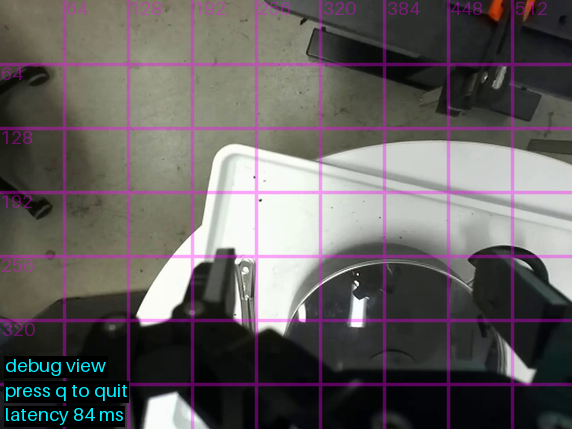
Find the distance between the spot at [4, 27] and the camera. 157 centimetres.
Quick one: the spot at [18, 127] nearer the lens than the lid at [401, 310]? No.
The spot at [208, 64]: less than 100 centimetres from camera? No.
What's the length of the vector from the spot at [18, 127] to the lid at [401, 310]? 166 centimetres.
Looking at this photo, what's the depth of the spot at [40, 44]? 157 centimetres.
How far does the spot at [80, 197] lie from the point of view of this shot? 169 centimetres.
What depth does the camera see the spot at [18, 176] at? 170 centimetres.
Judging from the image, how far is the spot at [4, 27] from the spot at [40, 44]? 15 centimetres.
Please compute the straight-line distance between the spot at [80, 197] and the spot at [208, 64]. 72 centimetres.
